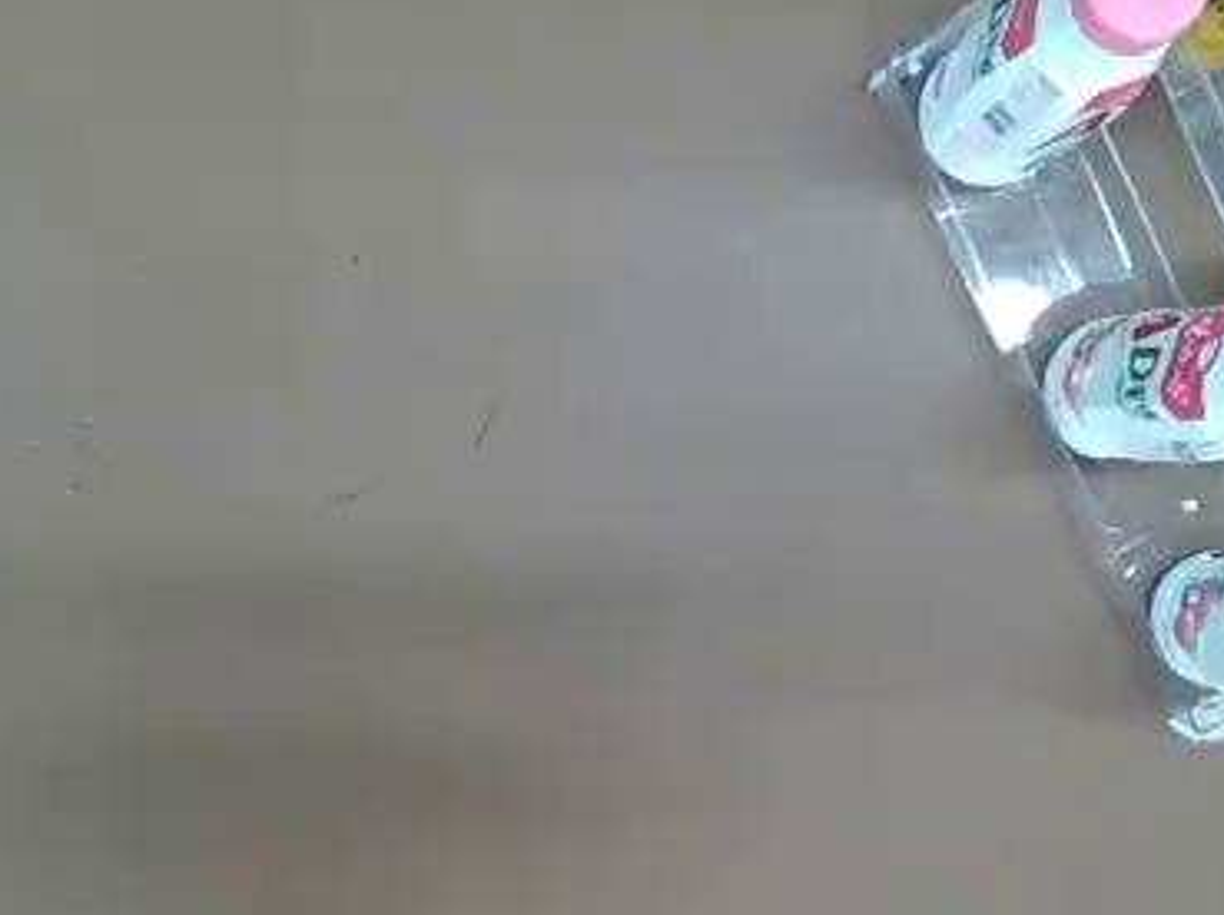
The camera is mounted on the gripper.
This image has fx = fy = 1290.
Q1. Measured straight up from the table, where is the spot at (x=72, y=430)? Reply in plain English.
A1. Relative to the table, the height of the spot at (x=72, y=430) is 0.000 m.

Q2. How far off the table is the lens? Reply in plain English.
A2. The lens's height over the table is 0.622 m.

